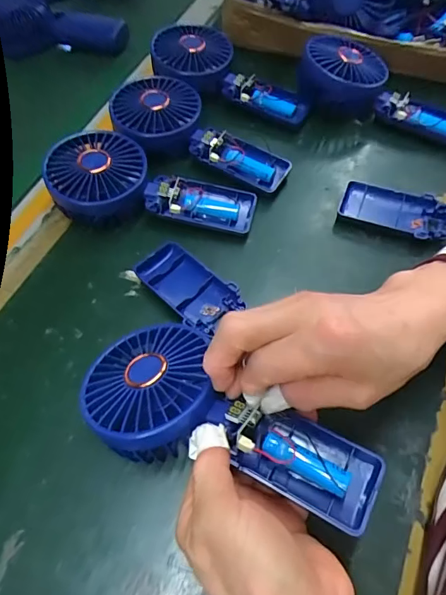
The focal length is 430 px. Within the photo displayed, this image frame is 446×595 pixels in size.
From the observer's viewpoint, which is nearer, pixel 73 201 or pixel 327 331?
pixel 327 331

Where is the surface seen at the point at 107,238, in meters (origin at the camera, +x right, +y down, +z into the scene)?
(-0.105, -0.053, 0.393)

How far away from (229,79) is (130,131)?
0.465 feet

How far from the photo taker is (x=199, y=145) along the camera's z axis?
0.415 m

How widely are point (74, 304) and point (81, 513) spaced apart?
157 mm

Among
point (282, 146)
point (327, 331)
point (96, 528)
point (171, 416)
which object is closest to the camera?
point (327, 331)

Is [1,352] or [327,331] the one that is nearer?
[327,331]

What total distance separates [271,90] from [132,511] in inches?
16.40

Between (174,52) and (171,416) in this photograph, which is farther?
(174,52)

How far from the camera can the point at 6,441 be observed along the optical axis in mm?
297

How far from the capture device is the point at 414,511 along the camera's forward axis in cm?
26.9

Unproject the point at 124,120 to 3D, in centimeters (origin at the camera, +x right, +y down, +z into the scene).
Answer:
(-9.4, -16.8, 41.4)

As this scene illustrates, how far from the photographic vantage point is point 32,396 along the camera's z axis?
1.020ft

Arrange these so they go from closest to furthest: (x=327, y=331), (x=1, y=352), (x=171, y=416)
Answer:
(x=327, y=331) < (x=171, y=416) < (x=1, y=352)

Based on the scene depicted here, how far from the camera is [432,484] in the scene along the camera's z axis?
27.5 centimetres

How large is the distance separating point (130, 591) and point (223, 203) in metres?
0.293

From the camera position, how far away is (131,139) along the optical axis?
1.298ft

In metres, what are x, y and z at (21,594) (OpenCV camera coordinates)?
(-0.118, 0.173, 0.253)

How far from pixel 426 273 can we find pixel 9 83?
2.475ft

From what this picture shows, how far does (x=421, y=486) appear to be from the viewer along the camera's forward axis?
0.907ft

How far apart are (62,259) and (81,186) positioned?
65mm

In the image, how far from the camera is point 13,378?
0.317m

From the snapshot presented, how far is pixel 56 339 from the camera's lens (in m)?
0.334
